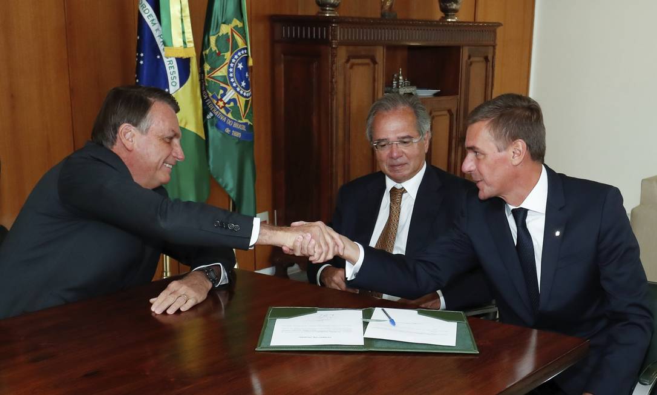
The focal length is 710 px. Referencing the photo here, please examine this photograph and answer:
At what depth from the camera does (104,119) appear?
2.51m

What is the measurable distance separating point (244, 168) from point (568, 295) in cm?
261

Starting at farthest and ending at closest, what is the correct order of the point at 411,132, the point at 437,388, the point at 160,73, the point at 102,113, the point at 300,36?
the point at 300,36
the point at 160,73
the point at 411,132
the point at 102,113
the point at 437,388

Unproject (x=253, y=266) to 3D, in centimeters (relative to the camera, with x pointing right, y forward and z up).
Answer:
(-55, 520, -51)

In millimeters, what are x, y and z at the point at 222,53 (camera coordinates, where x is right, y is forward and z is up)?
(-630, 4219, 861)

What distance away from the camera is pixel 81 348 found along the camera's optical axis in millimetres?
1843

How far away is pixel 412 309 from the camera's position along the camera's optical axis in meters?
2.11

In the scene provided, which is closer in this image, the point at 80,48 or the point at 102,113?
the point at 102,113

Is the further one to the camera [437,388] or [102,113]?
[102,113]

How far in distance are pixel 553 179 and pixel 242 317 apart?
1.09 metres

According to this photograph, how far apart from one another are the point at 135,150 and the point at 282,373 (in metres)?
1.17

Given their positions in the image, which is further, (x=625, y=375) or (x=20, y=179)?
(x=20, y=179)

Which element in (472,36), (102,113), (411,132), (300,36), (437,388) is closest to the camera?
(437,388)

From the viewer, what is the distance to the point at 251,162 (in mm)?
4488

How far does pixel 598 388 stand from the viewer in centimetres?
205

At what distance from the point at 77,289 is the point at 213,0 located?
7.67 feet

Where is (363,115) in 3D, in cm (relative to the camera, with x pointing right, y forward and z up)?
(24, 487, 56)

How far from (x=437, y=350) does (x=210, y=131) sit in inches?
108

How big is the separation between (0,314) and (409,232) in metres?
1.62

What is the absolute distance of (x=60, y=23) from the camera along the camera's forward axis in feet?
12.6

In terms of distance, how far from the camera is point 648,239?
3852 mm

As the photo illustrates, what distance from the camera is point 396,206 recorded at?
317 cm

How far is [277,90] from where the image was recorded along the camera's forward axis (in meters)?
5.05
